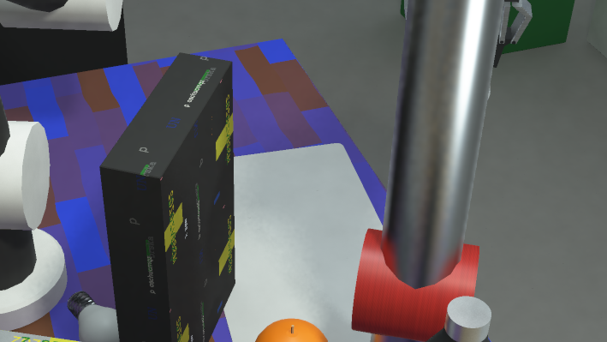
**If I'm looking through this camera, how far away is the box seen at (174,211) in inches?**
about 34.4 inches

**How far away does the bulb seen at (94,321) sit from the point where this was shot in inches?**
about 40.6 inches

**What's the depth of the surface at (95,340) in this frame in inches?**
about 40.4 inches

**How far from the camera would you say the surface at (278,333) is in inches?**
about 39.1 inches

